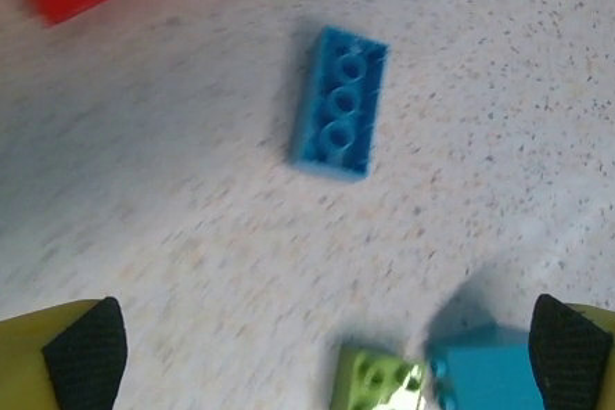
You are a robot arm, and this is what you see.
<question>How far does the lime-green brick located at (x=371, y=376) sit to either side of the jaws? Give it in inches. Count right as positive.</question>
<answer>+0.7</answer>
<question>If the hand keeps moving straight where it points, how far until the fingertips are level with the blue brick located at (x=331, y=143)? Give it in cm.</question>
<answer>13.7</answer>
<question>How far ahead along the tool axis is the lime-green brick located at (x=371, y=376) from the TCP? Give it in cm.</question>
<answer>8.2</answer>
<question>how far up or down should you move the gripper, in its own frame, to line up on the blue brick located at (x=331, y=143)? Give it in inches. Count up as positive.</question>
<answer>-1.5</answer>
